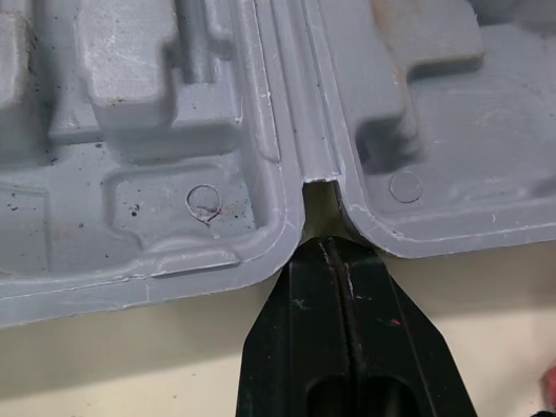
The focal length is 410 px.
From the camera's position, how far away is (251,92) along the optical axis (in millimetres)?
88

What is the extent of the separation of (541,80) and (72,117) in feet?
0.410

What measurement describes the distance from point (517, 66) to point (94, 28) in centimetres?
11.0

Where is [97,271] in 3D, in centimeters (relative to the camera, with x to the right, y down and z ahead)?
(-3.4, 1.2, 7.9)

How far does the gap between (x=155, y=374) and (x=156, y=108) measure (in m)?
0.059

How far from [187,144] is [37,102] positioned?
3.4 centimetres

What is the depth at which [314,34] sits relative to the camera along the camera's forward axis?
0.298 ft

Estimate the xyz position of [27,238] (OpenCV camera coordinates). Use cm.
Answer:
(-5.5, 0.7, 9.2)

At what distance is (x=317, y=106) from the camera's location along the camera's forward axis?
8.7cm

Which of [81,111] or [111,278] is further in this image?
[81,111]

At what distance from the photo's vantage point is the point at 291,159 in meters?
0.082

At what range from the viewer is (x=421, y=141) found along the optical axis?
10.1 centimetres

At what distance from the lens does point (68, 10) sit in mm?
103

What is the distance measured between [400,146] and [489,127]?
0.029m

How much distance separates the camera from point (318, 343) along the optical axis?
6.0 cm

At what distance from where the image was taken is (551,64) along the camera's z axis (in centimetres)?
11.7

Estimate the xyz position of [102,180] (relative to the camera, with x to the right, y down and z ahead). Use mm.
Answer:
(-41, -7, 98)

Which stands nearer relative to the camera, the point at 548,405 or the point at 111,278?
the point at 111,278

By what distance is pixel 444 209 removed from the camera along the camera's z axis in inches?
3.36

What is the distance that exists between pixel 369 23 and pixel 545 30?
0.064 m
